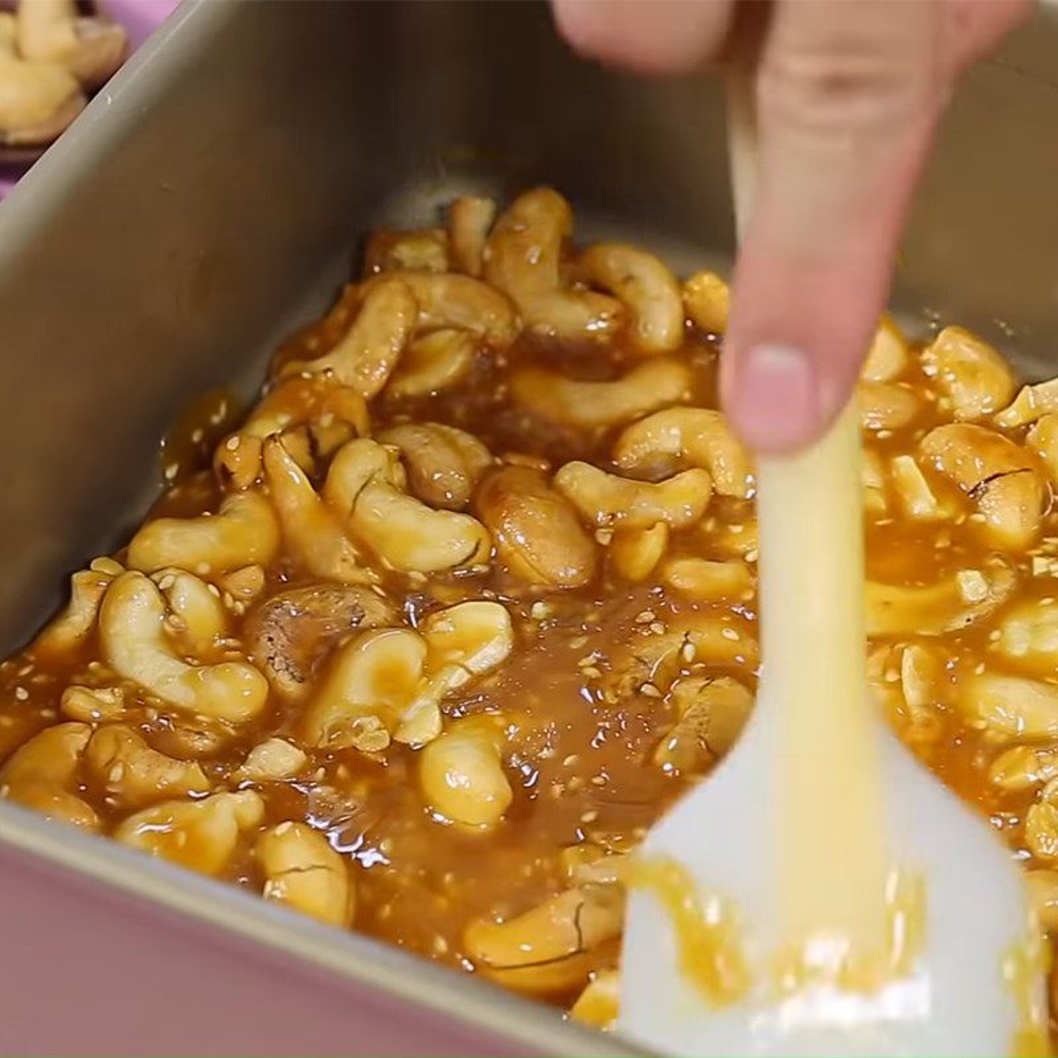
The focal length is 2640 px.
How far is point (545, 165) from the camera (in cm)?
42.6
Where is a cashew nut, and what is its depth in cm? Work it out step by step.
Pixel: (602, 394)
Edges: (513, 400), (691, 388)
Apparent size = √((691 − 513)² + (400 − 388)²) = 178 px
Physical size ≈ 2.6 cm
Depth = focal length × physical size / apparent size = 2640 × 2.6 / 178 = 38.6 cm
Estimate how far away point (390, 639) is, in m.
0.348
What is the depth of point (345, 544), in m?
0.363
